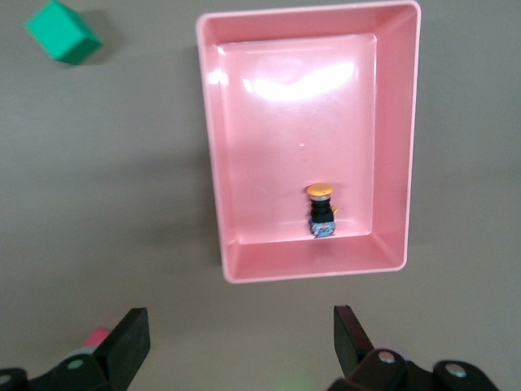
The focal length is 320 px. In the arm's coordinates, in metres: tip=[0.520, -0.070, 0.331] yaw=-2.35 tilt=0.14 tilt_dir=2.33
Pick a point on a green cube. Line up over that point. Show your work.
Green cube: at (57, 26)
Spot straight below the gripper: (254, 180)
Gap right in the picture ≈ -0.233 m
Gap up in the picture ≈ 0.204 m
Picture right, in the arm's axes = (cos(yaw), sin(yaw)) = (cos(-2.35), sin(-2.35)) = (-0.703, -0.711)
Picture up, in the arm's axes = (-sin(yaw), cos(yaw)) = (0.711, -0.703)
Move = gap right · picture right + gap up · picture up = -0.233 · (-0.703, -0.711) + 0.204 · (0.711, -0.703) = (0.309, 0.022) m
New position = tip + move = (0.520, -0.070) + (0.309, 0.022) = (0.829, -0.048) m
Distance to move = √(0.309² + 0.022²) = 0.310 m
Lined up already (within 0.02 m)? 0.310 ≥ 0.02, so no
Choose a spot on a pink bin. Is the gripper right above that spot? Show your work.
Pink bin: at (310, 85)
Spot straight below the gripper: (254, 180)
Gap right in the picture ≈ 0.081 m
Gap up in the picture ≈ 0.138 m
Picture right, in the arm's axes = (cos(yaw), sin(yaw)) = (cos(-2.35), sin(-2.35)) = (-0.703, -0.711)
Picture up, in the arm's axes = (-sin(yaw), cos(yaw)) = (0.711, -0.703)
Move = gap right · picture right + gap up · picture up = 0.081 · (-0.703, -0.711) + 0.138 · (0.711, -0.703) = (0.041, -0.155) m
New position = tip + move = (0.520, -0.070) + (0.041, -0.155) = (0.561, -0.225) m
Distance to move = √(0.041² + (-0.155)²) = 0.160 m
Lined up (within 0.02 m)? 0.160 ≥ 0.02, so no
